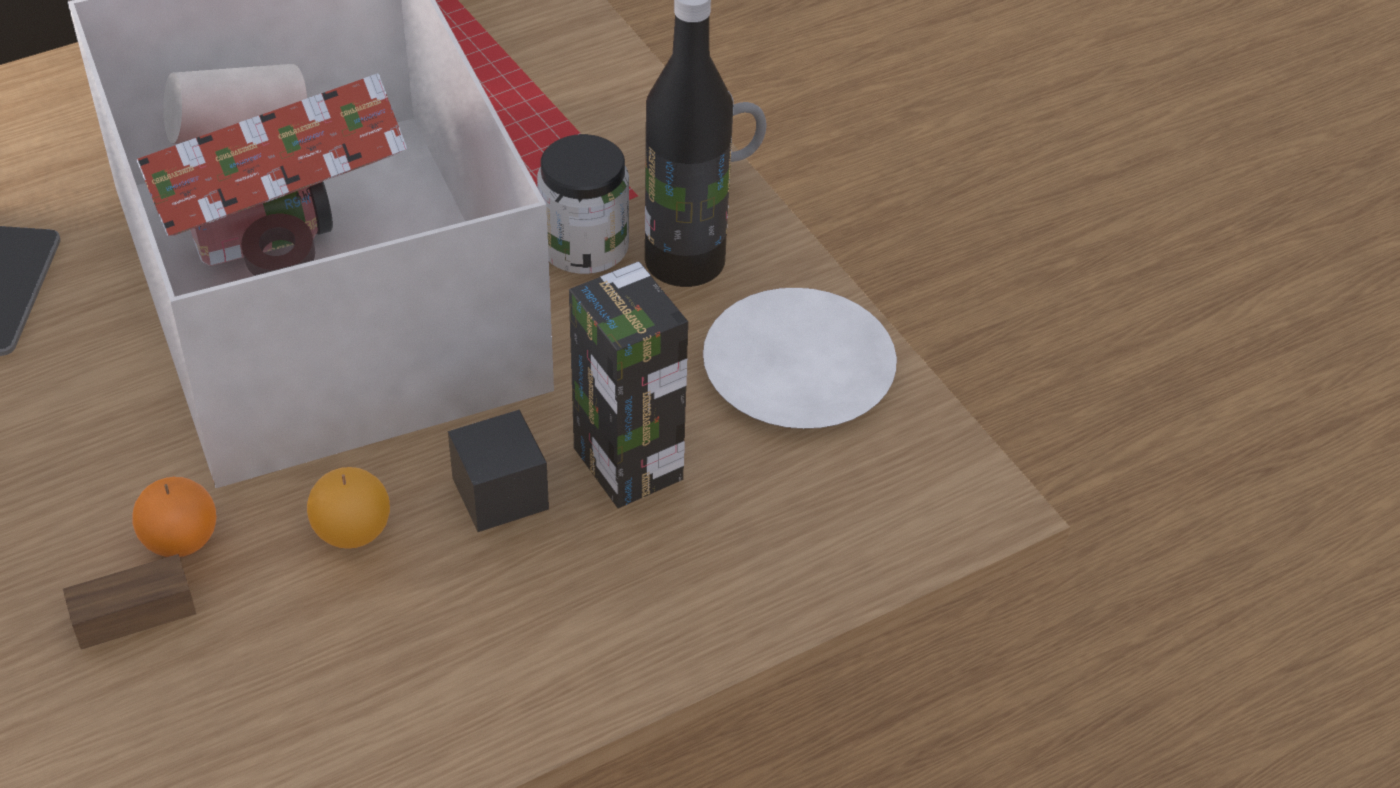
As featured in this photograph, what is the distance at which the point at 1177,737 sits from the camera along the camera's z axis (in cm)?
228.1

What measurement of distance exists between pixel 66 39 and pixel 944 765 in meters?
1.319

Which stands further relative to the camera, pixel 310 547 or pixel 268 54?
pixel 268 54

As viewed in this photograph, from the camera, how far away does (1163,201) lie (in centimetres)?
291.1

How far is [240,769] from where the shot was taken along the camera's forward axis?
1.457m

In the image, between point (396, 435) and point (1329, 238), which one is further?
point (1329, 238)

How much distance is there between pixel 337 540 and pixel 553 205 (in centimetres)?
38.1

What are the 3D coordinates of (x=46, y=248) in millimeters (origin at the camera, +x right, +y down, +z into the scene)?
(-605, -135, 1814)

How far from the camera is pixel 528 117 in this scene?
77.62 inches

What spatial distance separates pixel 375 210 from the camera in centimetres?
186.8

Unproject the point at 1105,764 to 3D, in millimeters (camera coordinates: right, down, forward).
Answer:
(466, 426, 2253)

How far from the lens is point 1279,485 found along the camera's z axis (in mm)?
2544

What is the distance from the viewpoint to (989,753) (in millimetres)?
2259

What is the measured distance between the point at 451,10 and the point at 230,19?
0.342 meters

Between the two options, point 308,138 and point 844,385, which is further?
point 844,385

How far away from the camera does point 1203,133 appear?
301.9cm

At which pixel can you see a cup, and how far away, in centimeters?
(226, 97), 172.1 centimeters

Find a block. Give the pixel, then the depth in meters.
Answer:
(129, 601), 1.517 meters

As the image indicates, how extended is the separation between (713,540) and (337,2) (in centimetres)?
63.5
